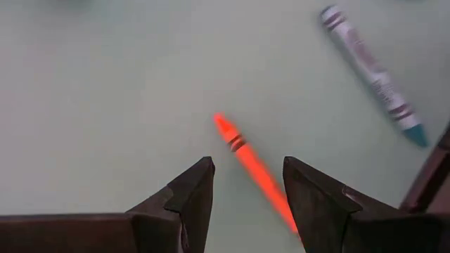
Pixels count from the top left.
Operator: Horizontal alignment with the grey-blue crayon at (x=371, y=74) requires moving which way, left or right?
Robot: right
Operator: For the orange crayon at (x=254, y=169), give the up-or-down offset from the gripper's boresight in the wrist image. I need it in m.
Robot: 0.009 down
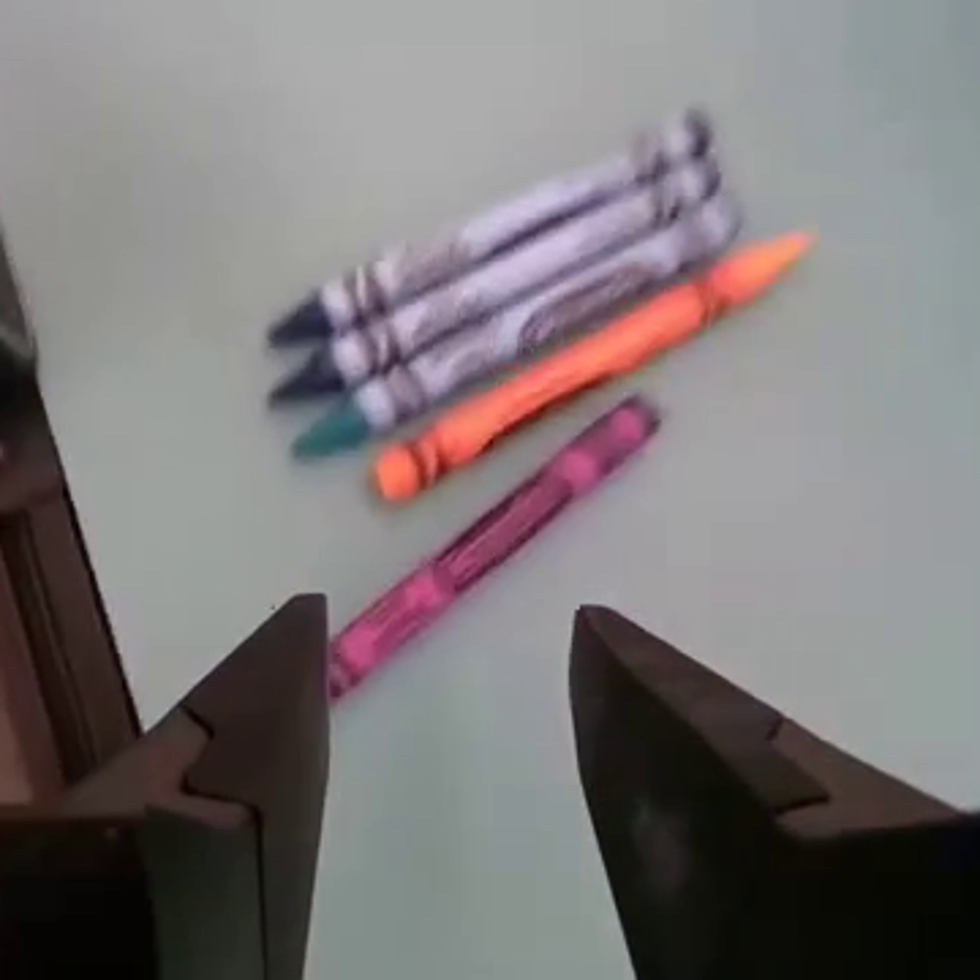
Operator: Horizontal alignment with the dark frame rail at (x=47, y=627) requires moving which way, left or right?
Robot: left
